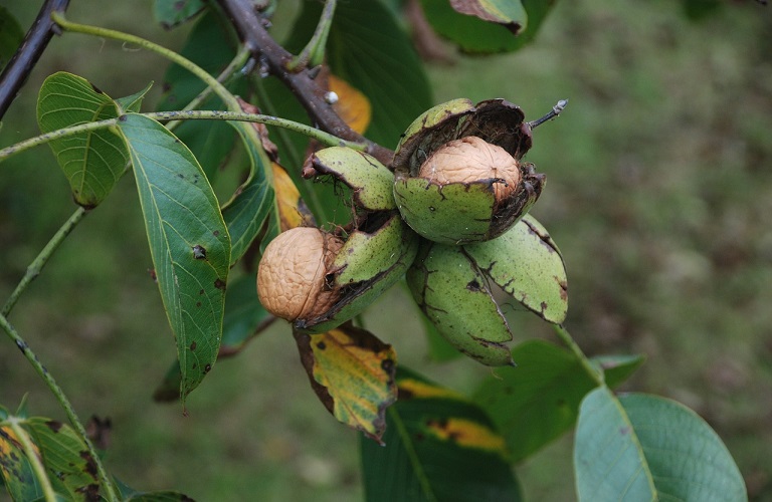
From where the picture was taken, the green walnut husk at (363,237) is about 16.9 inches away.
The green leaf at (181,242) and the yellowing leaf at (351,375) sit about 3.8 inches from each other.
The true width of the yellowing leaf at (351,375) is 1.4 inches.
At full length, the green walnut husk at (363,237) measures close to 2.3 inches.
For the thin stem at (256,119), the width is 0.1 inches.
